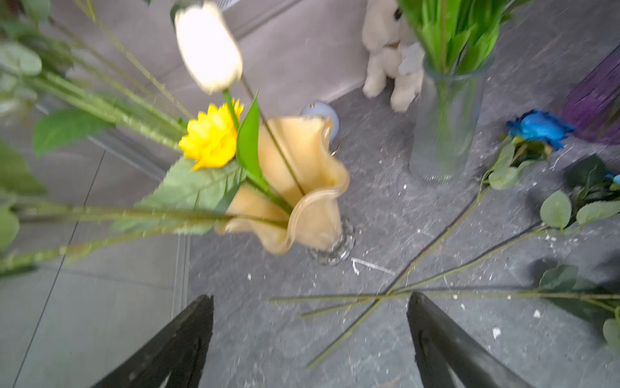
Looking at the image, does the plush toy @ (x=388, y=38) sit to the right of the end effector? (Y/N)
Y
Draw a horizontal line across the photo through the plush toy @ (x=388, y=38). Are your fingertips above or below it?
In the photo, the fingertips are below the plush toy @ (x=388, y=38).
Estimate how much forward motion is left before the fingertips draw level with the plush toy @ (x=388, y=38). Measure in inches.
The plush toy @ (x=388, y=38) is 15.1 inches ahead.
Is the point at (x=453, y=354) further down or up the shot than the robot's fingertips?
In the shot, the point at (x=453, y=354) appears further down.
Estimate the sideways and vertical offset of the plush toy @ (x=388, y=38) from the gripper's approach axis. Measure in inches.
The gripper should go 5.4 inches to the right and 5.2 inches up.
